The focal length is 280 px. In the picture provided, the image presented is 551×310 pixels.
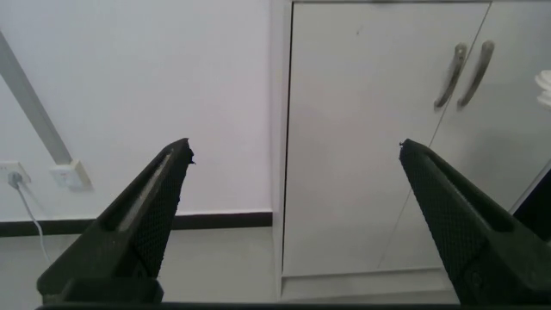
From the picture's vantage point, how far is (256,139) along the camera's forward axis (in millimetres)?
719

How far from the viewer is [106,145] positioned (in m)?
0.696

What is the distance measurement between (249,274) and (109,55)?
65.0 cm

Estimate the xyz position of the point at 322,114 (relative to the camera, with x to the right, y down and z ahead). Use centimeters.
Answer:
(6.8, -6.2, 39.7)

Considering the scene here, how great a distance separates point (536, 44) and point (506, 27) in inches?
2.29

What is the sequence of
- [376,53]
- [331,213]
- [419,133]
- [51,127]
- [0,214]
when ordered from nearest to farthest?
[376,53], [419,133], [331,213], [51,127], [0,214]

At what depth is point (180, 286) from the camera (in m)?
0.774

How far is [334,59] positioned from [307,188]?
22.3 centimetres

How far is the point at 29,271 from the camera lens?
78.3 centimetres

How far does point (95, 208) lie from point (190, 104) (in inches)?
18.06

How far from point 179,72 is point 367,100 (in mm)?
415

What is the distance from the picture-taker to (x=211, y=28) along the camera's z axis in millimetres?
565

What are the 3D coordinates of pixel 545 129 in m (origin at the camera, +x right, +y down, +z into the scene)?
(0.442, -0.047, 0.449)

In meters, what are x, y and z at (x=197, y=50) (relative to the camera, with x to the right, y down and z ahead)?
(-0.161, -0.227, 0.586)

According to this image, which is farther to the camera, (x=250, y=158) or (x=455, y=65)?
(x=250, y=158)

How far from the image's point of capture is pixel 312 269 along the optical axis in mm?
663

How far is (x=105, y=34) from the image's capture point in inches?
21.82

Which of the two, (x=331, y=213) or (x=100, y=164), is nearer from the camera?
(x=331, y=213)

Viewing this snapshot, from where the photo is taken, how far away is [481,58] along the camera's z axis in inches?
14.31

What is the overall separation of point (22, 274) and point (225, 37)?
0.861m

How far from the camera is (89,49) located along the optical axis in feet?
1.861

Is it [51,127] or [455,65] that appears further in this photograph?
[51,127]

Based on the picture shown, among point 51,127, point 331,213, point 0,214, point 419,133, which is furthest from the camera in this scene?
point 0,214
